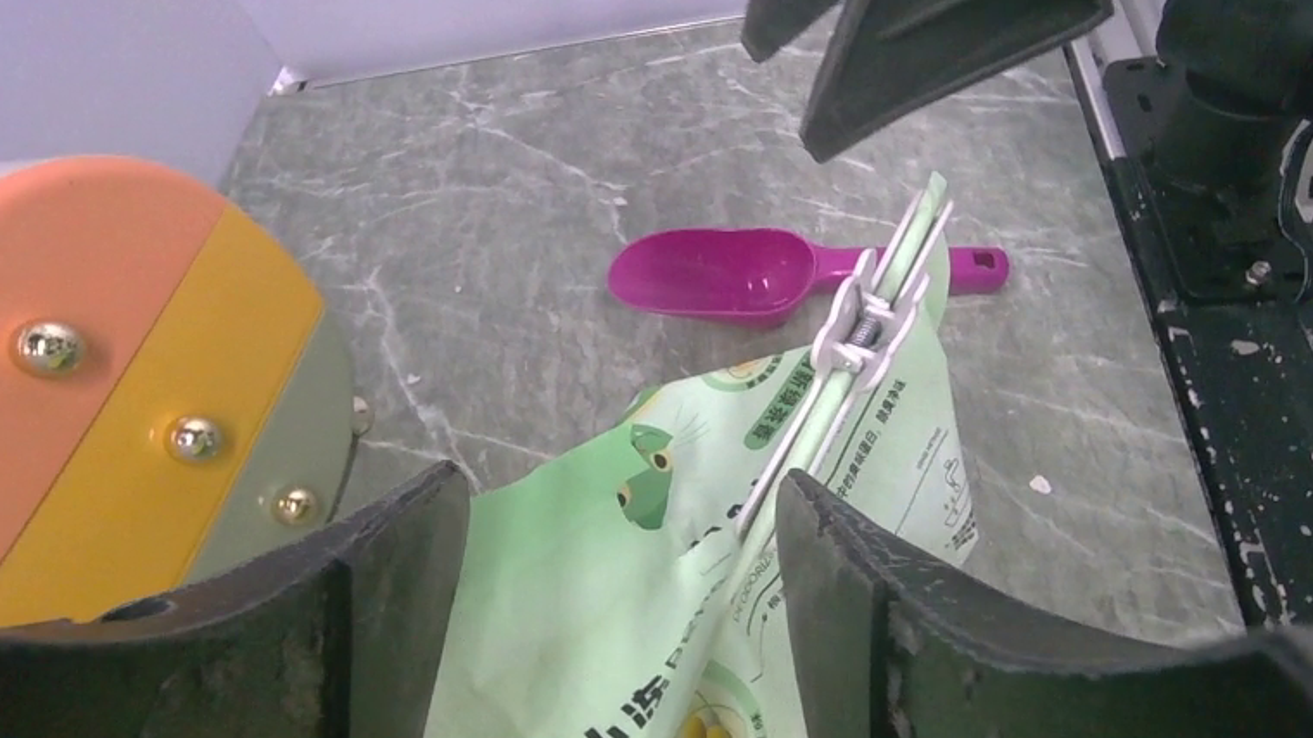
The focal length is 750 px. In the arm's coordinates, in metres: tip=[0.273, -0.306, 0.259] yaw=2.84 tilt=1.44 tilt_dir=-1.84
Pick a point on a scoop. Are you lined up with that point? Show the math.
Scoop: pixel (731, 277)
Going straight down, the gripper lands at: (703, 607)
Gap right in the image ≈ -0.001 m
Gap up in the image ≈ 0.239 m
Image right, in the arm's axes = (cos(yaw), sin(yaw)) = (cos(2.84), sin(2.84)) = (-0.955, 0.297)
Image up, in the arm's axes = (-sin(yaw), cos(yaw)) = (-0.297, -0.955)
Move = gap right · image right + gap up · image up = -0.001 · (-0.955, 0.297) + 0.239 · (-0.297, -0.955) = (-0.070, -0.229) m
Target = tip + move = (0.273, -0.306) + (-0.070, -0.229) = (0.203, -0.535) m
Length of the move = √((-0.070)² + (-0.229)²) = 0.239 m
Lined up (within 0.02 m)? 0.239 ≥ 0.02, so no
